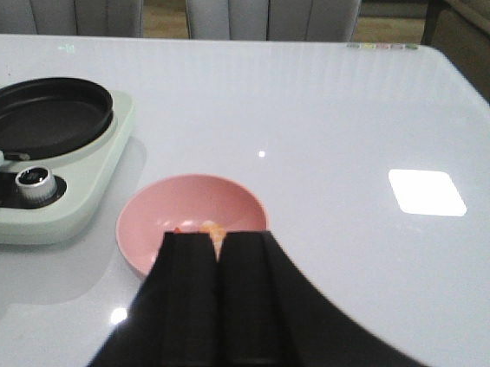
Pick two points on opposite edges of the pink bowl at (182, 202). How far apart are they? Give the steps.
True size ≈ 12.6 cm
Opposite edges: (117, 241), (249, 191)
Size in pixels = √((249 - 117)² + (241 - 191)²) = 141 px
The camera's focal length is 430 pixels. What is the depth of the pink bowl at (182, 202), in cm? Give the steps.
Distance = focal length · true size / size in pixels = 430 · 12.6 / 141 = 38.4 cm
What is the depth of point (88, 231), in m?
0.44
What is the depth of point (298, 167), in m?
0.52
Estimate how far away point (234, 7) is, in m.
1.22
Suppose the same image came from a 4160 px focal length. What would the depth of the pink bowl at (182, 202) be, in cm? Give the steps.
Distance = focal length · true size / size in pixels = 4160 · 12.6 / 141 = 371.7 cm
